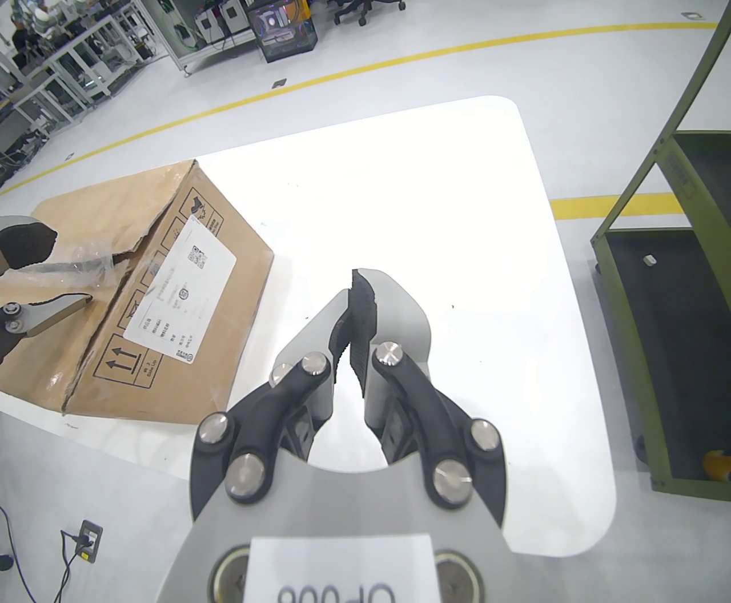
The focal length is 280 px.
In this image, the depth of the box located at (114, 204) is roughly 27.5 centimeters.
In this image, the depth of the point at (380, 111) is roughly 161.2 centimeters.
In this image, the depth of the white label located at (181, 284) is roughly 25.9 centimeters.
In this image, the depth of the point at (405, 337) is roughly 9.4 centimeters.
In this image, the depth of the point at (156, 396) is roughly 23.3 centimeters.
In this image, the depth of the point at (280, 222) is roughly 43.5 centimeters.
